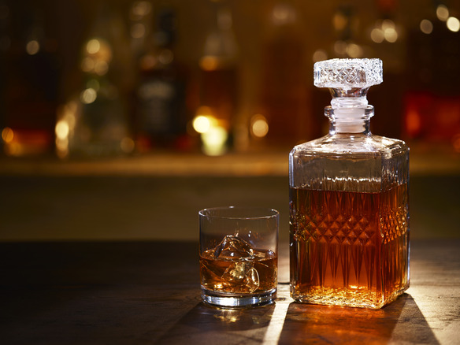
### Next, the distance between the blurred bottle at pixel (99, 94) and the tall bottle at pixel (348, 198). In m, please.
0.893m

### Next, the distance between the faceted stopper at pixel (348, 73) and the whiskey glass at pixel (239, 256). In m, please.
0.205m

### How wide should I open the fingers to get around the blurred bottle at pixel (99, 94) in m?
0.078m

### How long do you think the tall bottle at pixel (348, 198) is in m?
0.238m

